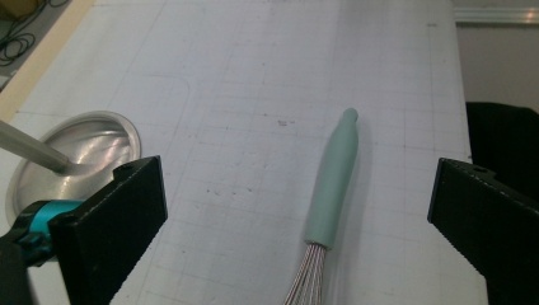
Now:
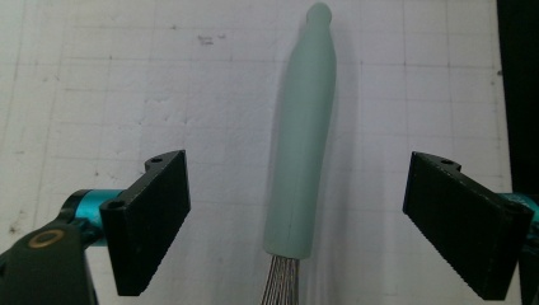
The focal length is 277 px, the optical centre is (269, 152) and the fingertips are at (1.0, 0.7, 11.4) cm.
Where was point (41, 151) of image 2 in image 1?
[179, 174]
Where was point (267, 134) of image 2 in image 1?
[313, 179]
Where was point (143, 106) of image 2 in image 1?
[241, 155]
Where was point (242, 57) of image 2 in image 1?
[302, 134]
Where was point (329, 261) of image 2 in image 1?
[346, 262]
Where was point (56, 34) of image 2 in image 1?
[200, 113]
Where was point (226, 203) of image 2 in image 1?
[283, 217]
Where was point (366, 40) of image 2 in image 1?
[380, 130]
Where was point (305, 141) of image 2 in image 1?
[335, 181]
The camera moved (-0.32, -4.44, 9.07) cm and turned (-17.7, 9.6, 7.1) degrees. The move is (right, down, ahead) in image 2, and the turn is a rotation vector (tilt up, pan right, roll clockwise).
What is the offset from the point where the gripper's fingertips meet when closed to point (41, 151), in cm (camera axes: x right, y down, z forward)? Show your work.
In image 1: (179, 174)
Lens distortion: small
Without the rotation = (179, 174) rotated by (17.7, -9.6, -7.1) degrees = (120, 101)
Shift in x = 120 - 41 = 79 px
Pixels from centre = 120 - 269 = -149 px
Depth = (focal length * move right - pixels from centre * move ahead) / shift = (277 * (-0.32) - (-149) * 9.07) / 79 = (-88.64 - (-1351.43)) / 79 = 1262.79 / 79 = 16.0 cm
Right of the camera: about -13.4 cm
Down from the camera: about 0.0 cm
Offset = (right, down, depth) - fingertips = (-13.4, 0.0, 16.0) - (1.0, 0.7, 11.4) = (-14.4, -0.7, 4.6) cm
Between the fingers? no
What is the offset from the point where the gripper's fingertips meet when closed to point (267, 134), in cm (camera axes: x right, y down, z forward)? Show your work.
In image 1: (313, 179)
Lens distortion: small
Without the rotation = (313, 179) rotated by (17.7, -9.6, -7.1) degrees = (264, 90)
Shift in y = 90 - 134 = -44 px
Pixels from centre = 90 - 152 = -62 px
Depth = (focal length * move down - pixels from centre * move ahead) / shift = (277 * (-4.44) - (-62) * 9.07) / (-44) = (-1229.88 - (-562.34)) / (-44) = -667.54 / (-44) = 15.2 cm
Right of the camera = (x - centre x) * depth / focal length = (267 - 269) * 15.2 / 277 = -0.1 cm
Down from the camera = (y - centre y) * depth / focal length = (134 - 152) * 15.2 / 277 = -1.0 cm
Offset = (right, down, depth) - fingertips = (-0.1, -1.0, 15.2) - (1.0, 0.7, 11.4) = (-1.1, -1.7, 3.8) cm
Between the fingers? no
